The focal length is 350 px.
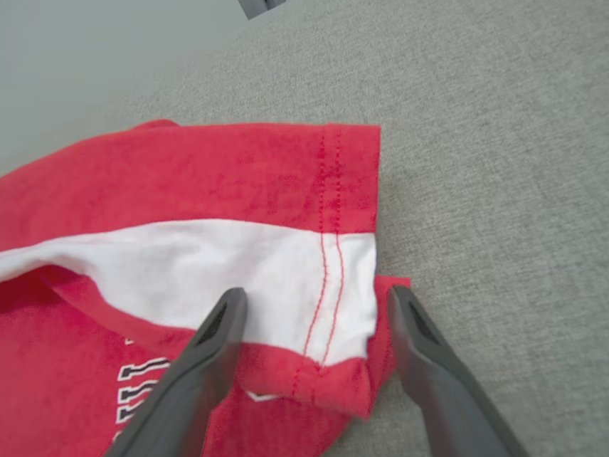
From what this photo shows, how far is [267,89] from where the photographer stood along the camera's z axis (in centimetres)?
21.2

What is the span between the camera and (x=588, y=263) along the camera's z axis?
3.83 inches

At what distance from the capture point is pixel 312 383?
0.308 feet

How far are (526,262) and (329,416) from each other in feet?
0.241

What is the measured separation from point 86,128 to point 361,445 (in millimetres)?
314

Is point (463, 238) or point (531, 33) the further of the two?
point (531, 33)

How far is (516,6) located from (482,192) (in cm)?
11.9

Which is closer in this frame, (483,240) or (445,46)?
(483,240)

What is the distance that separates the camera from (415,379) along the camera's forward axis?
7.8 centimetres

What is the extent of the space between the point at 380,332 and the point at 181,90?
23.4 centimetres

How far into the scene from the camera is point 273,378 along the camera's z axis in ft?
0.321

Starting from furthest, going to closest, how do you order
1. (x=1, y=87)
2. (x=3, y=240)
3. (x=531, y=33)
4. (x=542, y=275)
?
(x=1, y=87) → (x=531, y=33) → (x=3, y=240) → (x=542, y=275)

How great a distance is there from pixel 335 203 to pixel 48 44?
2.220 feet

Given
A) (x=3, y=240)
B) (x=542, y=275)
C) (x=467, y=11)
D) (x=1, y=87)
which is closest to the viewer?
(x=542, y=275)

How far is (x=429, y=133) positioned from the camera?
145 mm

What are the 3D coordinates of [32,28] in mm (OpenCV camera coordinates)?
(-418, -307, 538)

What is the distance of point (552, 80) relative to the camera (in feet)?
0.449

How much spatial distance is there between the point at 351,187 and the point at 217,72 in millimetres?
190

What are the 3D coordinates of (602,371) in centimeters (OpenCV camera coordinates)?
(7.4, 3.6, 8.3)

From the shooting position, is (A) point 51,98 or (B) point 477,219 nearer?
(B) point 477,219

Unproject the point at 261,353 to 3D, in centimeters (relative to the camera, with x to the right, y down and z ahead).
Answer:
(-1.2, 3.6, 10.1)

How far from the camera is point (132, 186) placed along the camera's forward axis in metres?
0.120

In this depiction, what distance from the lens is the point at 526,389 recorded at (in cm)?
8.8
